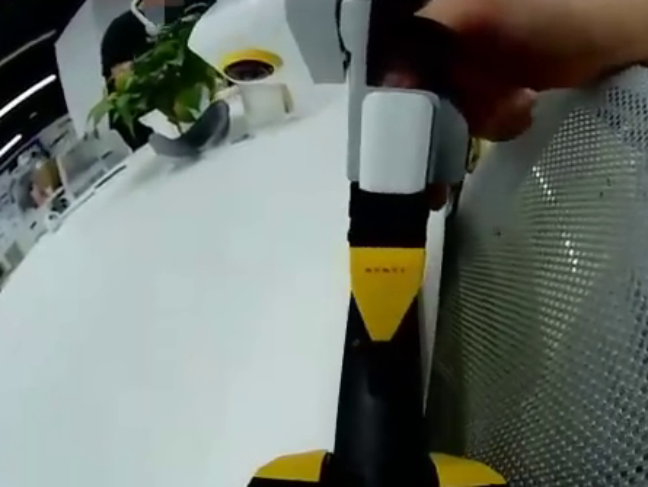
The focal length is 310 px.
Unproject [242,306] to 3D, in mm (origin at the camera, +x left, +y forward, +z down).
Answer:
(57, 206, 42)

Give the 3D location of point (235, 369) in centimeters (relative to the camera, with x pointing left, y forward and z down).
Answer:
(5.5, 16.6, 7.1)

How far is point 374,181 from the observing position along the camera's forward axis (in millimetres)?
88

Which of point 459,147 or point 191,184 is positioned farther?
point 191,184

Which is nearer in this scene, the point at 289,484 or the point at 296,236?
the point at 289,484

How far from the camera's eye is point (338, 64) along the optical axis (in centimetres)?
12.4

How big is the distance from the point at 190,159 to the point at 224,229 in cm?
35.7

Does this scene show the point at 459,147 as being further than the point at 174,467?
No

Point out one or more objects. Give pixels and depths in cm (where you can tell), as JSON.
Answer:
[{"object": "white bench", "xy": [163, 362], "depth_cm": 18.2}, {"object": "green plant", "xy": [156, 78]}, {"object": "black remote", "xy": [374, 406], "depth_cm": 9.9}]

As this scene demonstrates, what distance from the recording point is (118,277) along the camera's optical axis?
0.288m

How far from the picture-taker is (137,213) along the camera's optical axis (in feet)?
1.373

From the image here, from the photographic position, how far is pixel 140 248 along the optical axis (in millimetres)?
322

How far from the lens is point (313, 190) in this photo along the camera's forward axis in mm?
316

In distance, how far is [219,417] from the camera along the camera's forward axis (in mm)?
143

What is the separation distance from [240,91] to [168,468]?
1.988ft

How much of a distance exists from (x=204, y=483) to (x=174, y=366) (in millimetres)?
83

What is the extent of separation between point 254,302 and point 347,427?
124 mm

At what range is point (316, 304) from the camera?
192 millimetres
